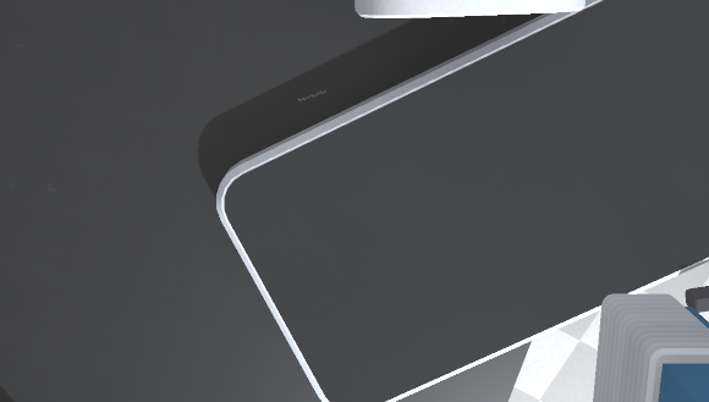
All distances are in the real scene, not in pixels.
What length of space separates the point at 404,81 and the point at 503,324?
0.06 metres

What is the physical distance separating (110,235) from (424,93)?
83mm

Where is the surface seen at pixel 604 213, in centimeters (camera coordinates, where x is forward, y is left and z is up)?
(17.7, -5.8, -0.3)

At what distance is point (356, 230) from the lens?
17.7cm

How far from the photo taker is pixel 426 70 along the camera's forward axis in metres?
0.17

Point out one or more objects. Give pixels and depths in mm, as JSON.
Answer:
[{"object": "phone", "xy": [558, 166], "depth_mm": 174}]

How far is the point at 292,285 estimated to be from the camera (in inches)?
7.08

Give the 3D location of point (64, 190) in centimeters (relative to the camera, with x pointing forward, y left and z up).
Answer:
(18.0, 6.9, 0.3)

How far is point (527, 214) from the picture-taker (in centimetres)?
17.7

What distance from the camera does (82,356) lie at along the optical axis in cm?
19.2

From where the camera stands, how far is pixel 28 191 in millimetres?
180

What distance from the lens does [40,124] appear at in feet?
0.58

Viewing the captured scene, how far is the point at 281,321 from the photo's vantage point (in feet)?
0.60
